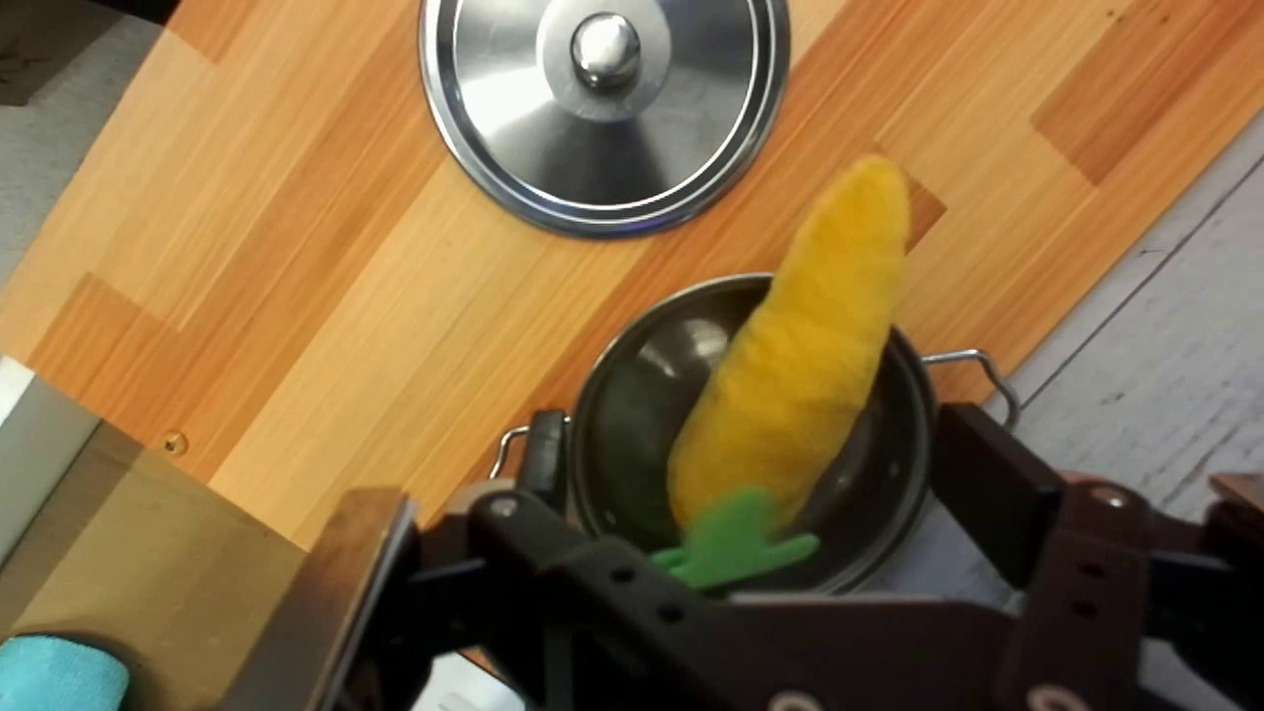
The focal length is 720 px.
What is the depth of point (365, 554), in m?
0.101
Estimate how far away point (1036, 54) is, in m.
0.193
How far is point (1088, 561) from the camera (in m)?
0.095
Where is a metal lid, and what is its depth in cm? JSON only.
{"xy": [514, 109], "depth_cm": 19.1}
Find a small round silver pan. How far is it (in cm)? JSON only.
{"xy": [632, 413], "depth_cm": 20.4}
